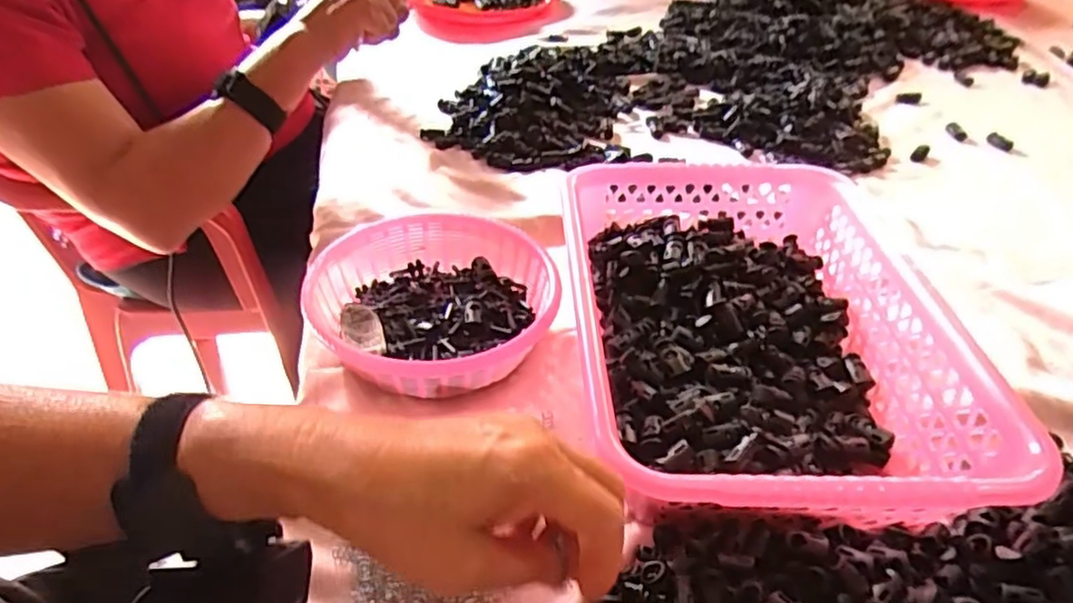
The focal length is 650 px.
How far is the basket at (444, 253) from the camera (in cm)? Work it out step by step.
Opposite edges: (301, 304), (560, 304)
True span ≈ 18.1 cm
Span in pixels = 560 − 301 = 259 px
Depth = focal length × true span / span in pixels = 650 × 18.1 / 259 = 45.4 cm
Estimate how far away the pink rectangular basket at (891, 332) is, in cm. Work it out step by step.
Opposite edges: (590, 425), (1043, 425)
True span ≈ 29.1 cm
Span in pixels = 1043 − 590 = 453 px
Depth = focal length × true span / span in pixels = 650 × 29.1 / 453 = 41.8 cm
